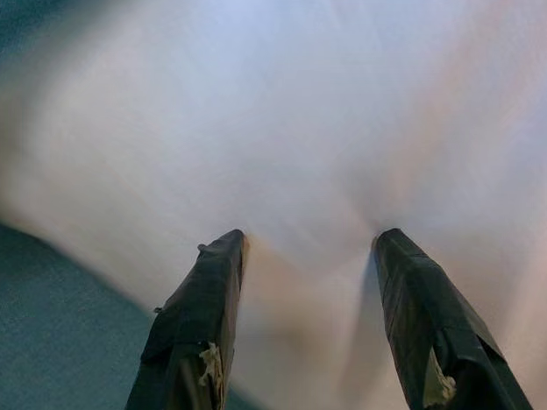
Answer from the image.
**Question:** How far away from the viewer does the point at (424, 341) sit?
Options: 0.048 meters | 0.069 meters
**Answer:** 0.069 meters

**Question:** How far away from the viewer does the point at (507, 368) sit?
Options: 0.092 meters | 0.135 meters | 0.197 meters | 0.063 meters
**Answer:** 0.063 meters

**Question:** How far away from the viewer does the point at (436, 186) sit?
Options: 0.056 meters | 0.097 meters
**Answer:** 0.097 meters

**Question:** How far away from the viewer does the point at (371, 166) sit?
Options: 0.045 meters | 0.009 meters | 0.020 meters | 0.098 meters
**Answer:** 0.098 meters

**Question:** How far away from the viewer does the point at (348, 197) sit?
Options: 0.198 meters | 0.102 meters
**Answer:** 0.102 meters

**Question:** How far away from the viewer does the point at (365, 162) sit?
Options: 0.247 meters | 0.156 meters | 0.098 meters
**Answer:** 0.098 meters

